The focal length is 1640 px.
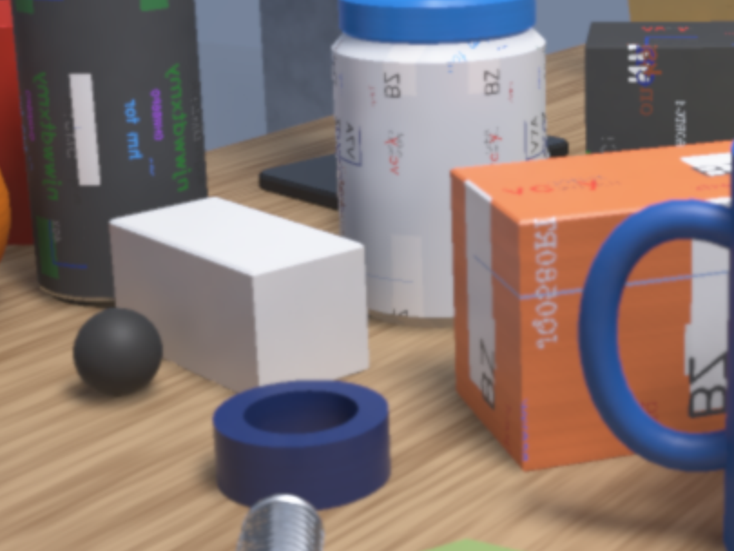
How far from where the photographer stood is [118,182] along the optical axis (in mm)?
599

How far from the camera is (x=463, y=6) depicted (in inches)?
21.38

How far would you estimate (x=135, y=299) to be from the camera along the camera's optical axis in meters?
0.567

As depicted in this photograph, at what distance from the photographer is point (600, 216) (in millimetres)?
443

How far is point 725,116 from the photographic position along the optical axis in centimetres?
67.5

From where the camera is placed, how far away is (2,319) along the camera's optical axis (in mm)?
610

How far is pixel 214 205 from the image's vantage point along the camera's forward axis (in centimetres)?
58.1

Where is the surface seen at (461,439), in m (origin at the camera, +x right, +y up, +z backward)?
(0.028, -0.048, -0.485)

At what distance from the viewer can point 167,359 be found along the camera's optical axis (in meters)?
0.558

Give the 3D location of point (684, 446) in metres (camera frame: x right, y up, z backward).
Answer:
(0.079, -0.043, -0.406)

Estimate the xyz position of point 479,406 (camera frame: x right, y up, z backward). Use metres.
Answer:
(0.034, -0.040, -0.495)

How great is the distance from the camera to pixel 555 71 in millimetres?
1033
